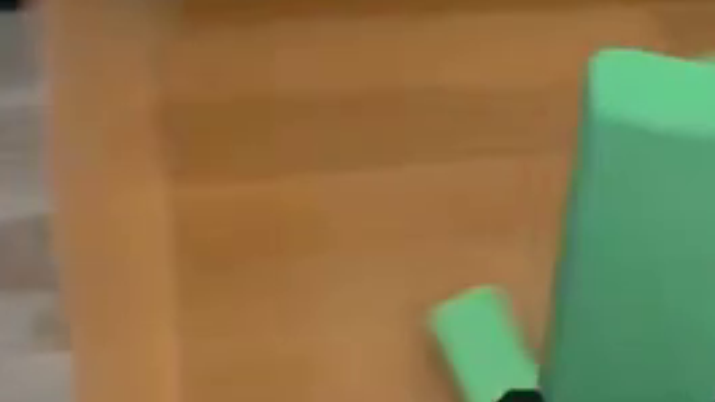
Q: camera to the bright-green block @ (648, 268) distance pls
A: 3.8 in
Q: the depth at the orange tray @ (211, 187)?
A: 10.7 in
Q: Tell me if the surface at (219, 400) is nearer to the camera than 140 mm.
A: No
